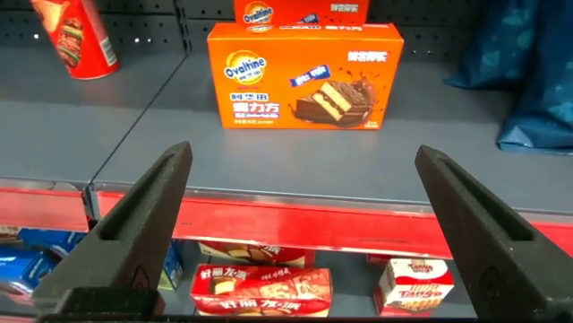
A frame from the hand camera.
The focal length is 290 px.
If I'm looking through this camera, how far away is pixel 476,281, in cm? Number only. -> 8.3
Tell me the distance between the camera and pixel 22,260. Measure in cm. Number only. -> 51.2
Pixel 565,241 from the orange box near 304,76, distance, in cm? Number only. -> 27.9
